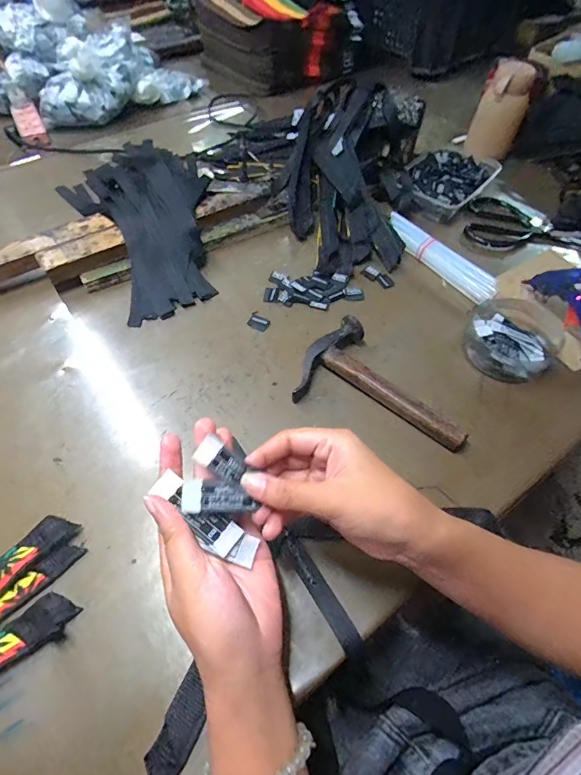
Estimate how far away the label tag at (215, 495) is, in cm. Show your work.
Endpoints: (181, 501), (258, 504)
Physical size ≈ 5.0 cm
Apparent size = √((258 - 181)² + (504 - 501)²) = 77 px
Focal length ≈ 410 px
Distance from the camera = focal length · physical size / apparent size = 410 · 5.0 / 77 = 26.6 cm
